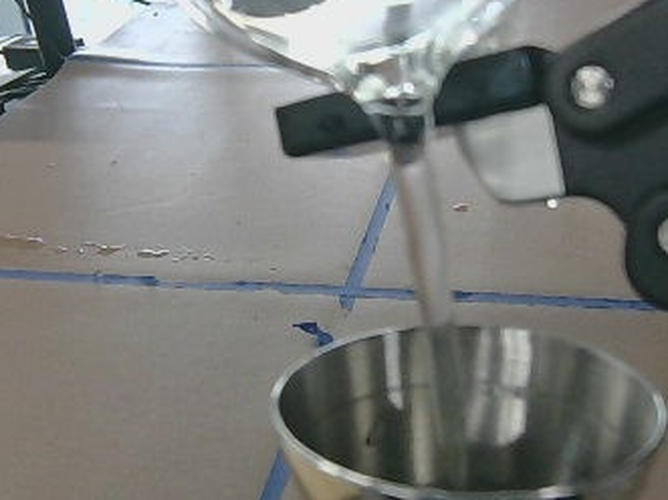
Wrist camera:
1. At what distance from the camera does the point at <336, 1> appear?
17.3 cm.
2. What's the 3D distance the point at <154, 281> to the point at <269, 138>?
22.6 cm.
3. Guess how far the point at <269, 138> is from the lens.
80.7 cm.
